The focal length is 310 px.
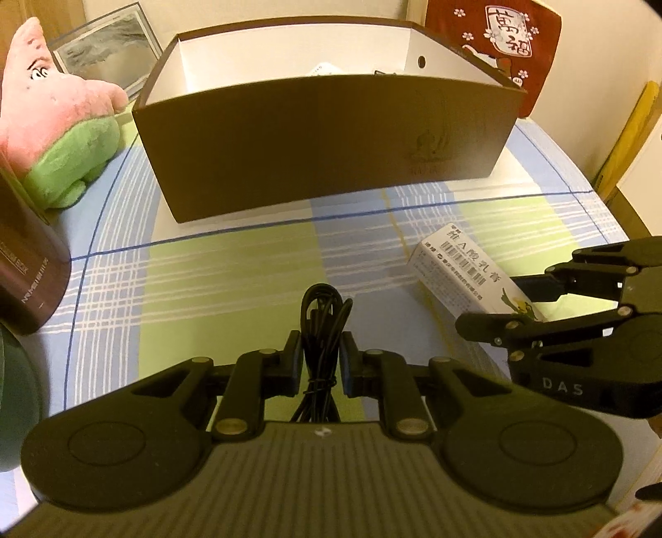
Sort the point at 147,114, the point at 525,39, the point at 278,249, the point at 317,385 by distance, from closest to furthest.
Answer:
1. the point at 317,385
2. the point at 147,114
3. the point at 278,249
4. the point at 525,39

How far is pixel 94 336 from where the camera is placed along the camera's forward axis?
19.1 cm

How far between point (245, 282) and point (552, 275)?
0.712 feet

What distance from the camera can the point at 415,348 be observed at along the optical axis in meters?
0.204

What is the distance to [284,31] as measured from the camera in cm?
32.8

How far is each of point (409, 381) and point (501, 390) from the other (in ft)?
0.089

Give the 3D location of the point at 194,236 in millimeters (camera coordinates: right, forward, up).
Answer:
(-111, 251, 23)

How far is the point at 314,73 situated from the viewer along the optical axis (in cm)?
34.6

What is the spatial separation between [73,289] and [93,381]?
95 mm

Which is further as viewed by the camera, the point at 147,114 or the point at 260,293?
the point at 260,293

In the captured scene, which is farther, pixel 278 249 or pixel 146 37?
pixel 146 37

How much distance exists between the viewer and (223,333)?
204 mm

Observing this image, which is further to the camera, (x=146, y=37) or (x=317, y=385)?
(x=146, y=37)

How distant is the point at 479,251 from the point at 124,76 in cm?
57.1

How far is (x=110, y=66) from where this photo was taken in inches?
13.30

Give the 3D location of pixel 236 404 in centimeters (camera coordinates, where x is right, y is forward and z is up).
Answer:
(-2.1, 6.9, -3.5)

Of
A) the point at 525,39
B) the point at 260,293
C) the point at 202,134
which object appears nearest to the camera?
the point at 202,134

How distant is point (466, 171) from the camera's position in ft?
0.987

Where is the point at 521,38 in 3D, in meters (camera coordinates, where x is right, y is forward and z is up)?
(0.312, 0.310, 0.354)

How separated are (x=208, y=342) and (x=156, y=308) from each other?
53 millimetres

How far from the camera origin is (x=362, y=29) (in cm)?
34.6

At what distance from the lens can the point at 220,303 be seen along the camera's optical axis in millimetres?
217

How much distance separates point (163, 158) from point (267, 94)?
8.9 cm
